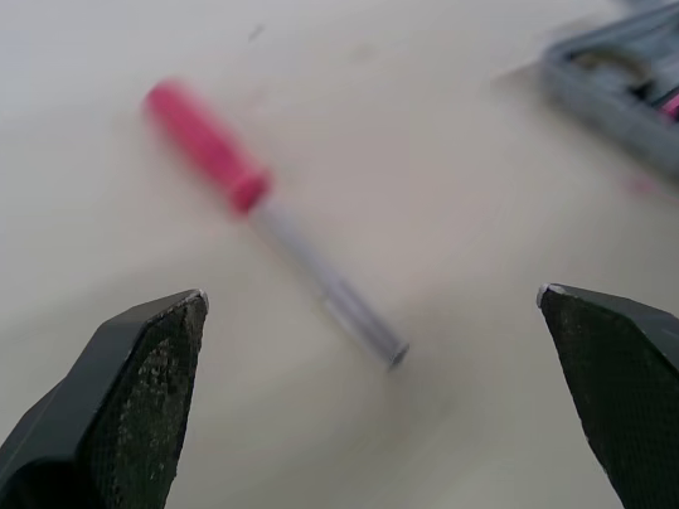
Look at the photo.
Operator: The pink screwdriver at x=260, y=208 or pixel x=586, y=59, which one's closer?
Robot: the pink screwdriver at x=260, y=208
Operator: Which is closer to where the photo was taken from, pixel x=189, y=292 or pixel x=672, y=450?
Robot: pixel x=672, y=450
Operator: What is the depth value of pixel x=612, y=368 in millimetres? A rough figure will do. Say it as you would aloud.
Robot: seventy-nine millimetres
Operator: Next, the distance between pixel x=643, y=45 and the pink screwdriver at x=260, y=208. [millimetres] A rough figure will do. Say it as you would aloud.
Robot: two hundred sixteen millimetres
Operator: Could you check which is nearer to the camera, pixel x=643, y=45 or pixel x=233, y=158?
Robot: pixel x=233, y=158
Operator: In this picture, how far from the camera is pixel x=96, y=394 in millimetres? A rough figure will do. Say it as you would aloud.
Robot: sixty-one millimetres
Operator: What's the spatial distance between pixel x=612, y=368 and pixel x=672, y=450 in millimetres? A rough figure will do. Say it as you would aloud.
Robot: sixteen millimetres
